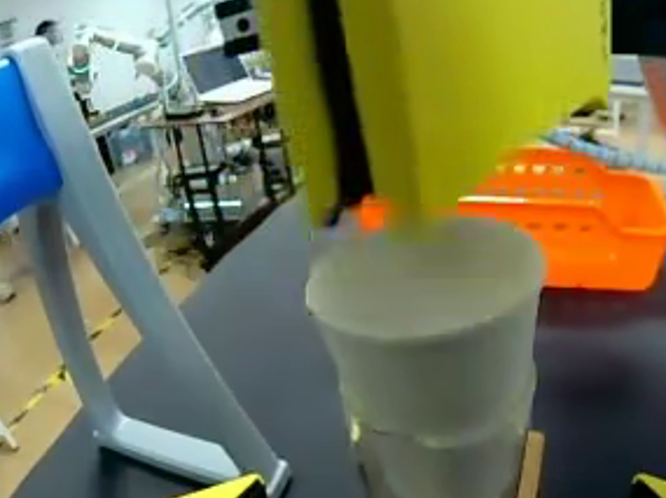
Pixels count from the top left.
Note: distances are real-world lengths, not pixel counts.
* **the point at (265, 293)–the point at (223, 150) distance:** 245.9 cm.
* **the point at (227, 372)–the point at (597, 482) distance:** 28.4 cm.
* **the point at (571, 368)–the point at (632, 307) distance:** 10.1 cm.
* **the point at (597, 482) depth:** 22.9 cm.
* **the point at (223, 150) observed depth:** 279.8 cm.
* **nearest pick (the point at (227, 372), the point at (265, 293)):** The point at (227, 372).
